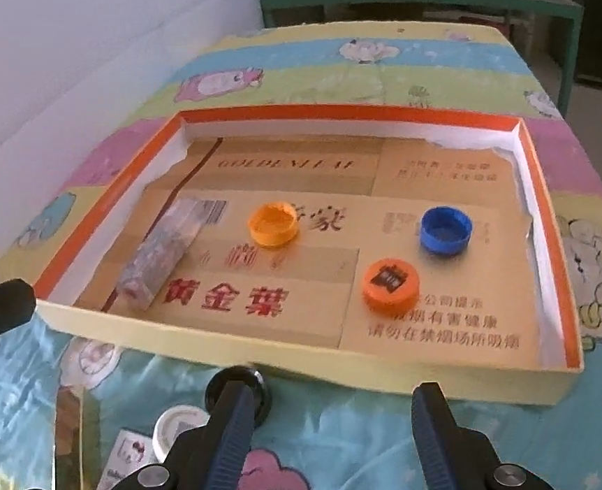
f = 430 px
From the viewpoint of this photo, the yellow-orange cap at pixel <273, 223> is 273 millimeters away.
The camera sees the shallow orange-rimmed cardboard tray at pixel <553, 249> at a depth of 204 millimeters.
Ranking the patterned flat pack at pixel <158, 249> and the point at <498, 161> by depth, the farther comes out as the point at <498, 161>.
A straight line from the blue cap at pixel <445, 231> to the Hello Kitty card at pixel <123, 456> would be 216 millimeters long.
